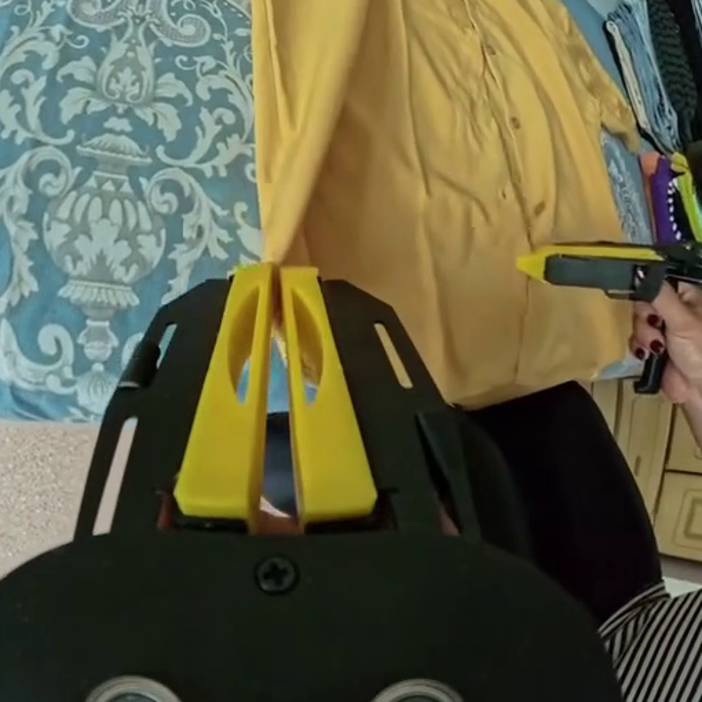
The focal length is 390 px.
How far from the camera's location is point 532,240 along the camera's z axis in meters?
0.41

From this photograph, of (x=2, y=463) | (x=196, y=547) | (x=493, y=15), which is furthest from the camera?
(x=2, y=463)

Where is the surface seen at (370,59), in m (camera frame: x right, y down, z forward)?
(0.031, -0.271, 0.301)

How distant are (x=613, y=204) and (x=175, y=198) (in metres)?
0.68

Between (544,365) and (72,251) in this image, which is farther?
(544,365)

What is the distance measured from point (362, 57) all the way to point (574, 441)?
481mm

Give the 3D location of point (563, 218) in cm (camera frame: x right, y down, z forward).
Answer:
(29.0, -16.1, 46.1)

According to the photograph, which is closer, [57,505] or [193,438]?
[193,438]

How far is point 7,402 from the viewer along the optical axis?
0.584 feet

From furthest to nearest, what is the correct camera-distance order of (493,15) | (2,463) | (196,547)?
(2,463)
(493,15)
(196,547)

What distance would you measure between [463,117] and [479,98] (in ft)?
0.18

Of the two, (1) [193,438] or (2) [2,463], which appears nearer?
(1) [193,438]

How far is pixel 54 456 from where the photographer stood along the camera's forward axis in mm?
625

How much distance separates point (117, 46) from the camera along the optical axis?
183mm

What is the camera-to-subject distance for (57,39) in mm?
156

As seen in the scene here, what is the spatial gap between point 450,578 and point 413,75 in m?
0.42

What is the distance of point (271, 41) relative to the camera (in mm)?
237

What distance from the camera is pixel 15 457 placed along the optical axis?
1.907 ft

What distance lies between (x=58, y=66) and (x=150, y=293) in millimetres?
178

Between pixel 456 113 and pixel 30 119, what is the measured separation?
0.40 m

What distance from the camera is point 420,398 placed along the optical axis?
0.284 ft

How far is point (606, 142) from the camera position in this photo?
24.22 inches

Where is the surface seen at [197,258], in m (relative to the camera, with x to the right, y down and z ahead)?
(-0.096, -0.057, 0.225)
